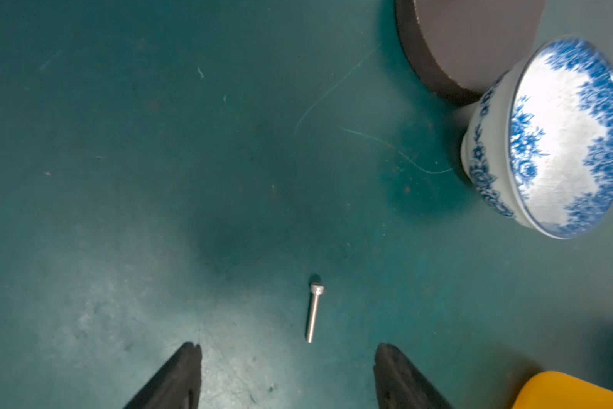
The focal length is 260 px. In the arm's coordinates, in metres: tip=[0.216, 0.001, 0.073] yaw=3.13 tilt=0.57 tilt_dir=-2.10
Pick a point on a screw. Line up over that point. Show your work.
Screw: at (317, 290)
Where the gripper would land: (257, 305)
Gap right in the image ≈ 0.038 m
Gap up in the image ≈ 0.006 m
Image right, in the arm's axes = (cos(yaw), sin(yaw)) = (cos(3.13), sin(3.13)) = (-1.000, 0.012)
Image up, in the arm's axes = (-sin(yaw), cos(yaw)) = (-0.012, -1.000)
Move = gap right · image right + gap up · image up = 0.038 · (-1.000, 0.012) + 0.006 · (-0.012, -1.000) = (-0.038, -0.006) m
Target = tip + move = (0.216, 0.001) + (-0.038, -0.006) = (0.178, -0.005) m
Length of the move = √((-0.038)² + (-0.006)²) = 0.038 m
Lined up to begin with (within 0.02 m)? 0.038 ≥ 0.02, so no
